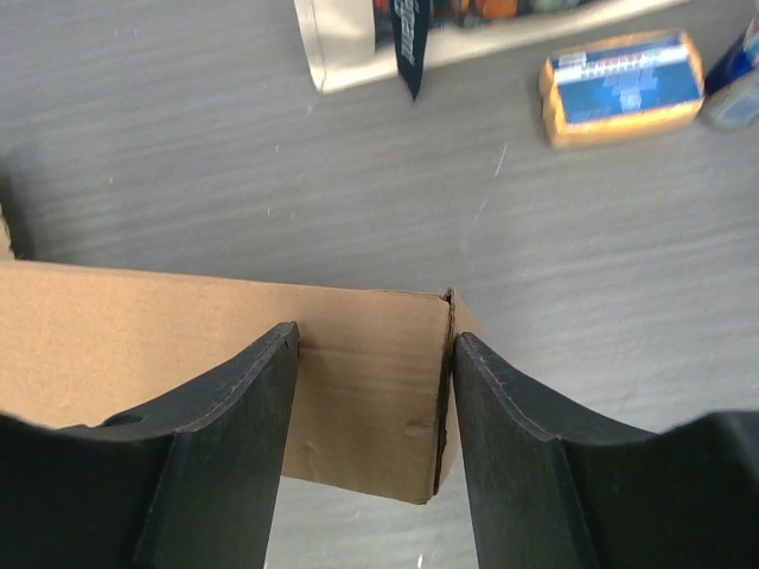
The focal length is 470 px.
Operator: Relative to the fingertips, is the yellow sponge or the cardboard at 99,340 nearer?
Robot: Of the yellow sponge and the cardboard at 99,340, the one closer to the gripper's fingertips is the cardboard.
